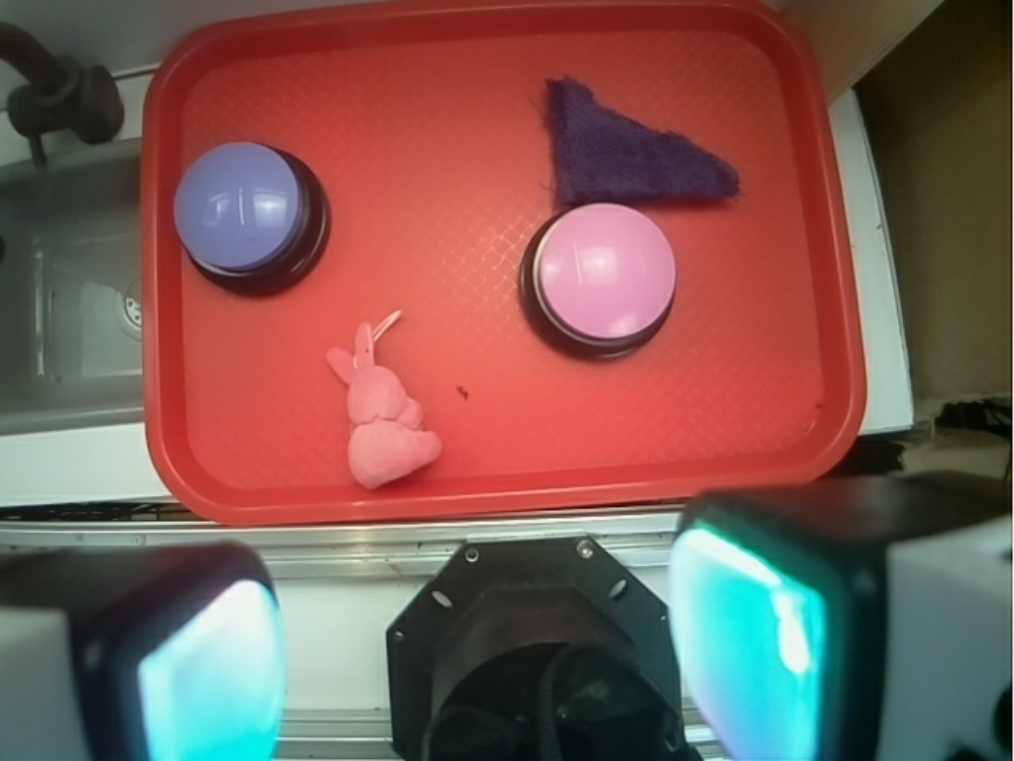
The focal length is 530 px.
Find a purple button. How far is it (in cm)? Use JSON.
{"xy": [246, 210], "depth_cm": 30.2}
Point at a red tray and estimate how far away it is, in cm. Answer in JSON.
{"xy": [460, 191], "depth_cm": 33.2}
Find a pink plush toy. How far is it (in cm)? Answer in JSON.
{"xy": [381, 427], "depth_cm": 29.4}
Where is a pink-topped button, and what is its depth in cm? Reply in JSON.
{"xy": [602, 278], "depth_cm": 29.7}
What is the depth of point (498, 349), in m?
0.324
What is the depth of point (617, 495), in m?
0.306
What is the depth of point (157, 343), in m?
0.316
